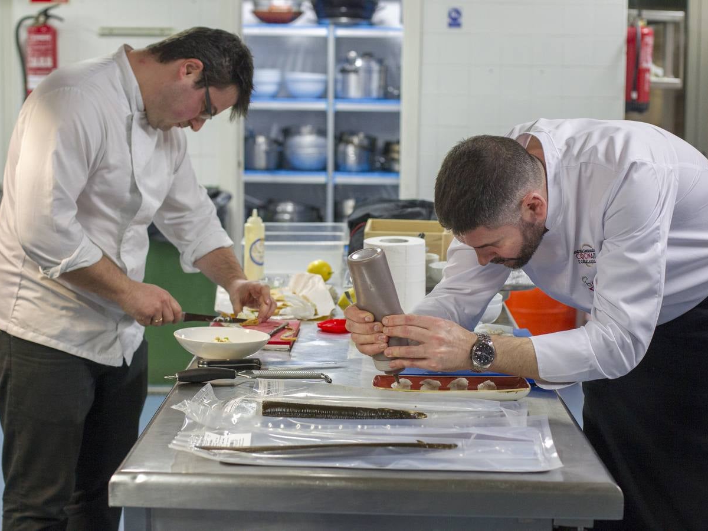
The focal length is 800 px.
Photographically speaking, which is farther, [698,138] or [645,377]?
[698,138]

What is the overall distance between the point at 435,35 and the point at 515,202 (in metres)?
3.63

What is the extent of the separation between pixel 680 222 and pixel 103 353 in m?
1.45

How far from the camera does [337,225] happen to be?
4244 millimetres

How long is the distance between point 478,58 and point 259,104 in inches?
76.2

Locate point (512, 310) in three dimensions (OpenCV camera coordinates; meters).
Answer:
(0.92, 0.26, 4.68)

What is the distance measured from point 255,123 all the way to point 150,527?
5.92m

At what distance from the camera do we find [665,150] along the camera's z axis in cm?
166

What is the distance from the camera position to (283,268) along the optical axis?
361 centimetres

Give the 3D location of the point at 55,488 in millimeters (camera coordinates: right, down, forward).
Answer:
(-733, 548, 1984)

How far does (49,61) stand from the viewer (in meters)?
4.50

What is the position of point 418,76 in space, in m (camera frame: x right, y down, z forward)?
(0.40, -1.18, 5.03)

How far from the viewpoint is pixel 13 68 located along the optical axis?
15.1ft

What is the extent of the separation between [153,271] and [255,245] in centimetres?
160

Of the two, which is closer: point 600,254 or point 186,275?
point 600,254

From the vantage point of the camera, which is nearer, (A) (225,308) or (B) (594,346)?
(B) (594,346)

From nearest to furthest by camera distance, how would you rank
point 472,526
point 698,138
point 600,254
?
1. point 472,526
2. point 600,254
3. point 698,138

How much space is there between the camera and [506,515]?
4.04 feet

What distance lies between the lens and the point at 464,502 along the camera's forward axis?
48.3 inches

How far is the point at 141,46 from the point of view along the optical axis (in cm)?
458

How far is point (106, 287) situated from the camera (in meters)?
2.01

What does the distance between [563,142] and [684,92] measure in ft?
14.5

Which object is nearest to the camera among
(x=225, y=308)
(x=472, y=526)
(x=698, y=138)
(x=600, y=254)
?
(x=472, y=526)
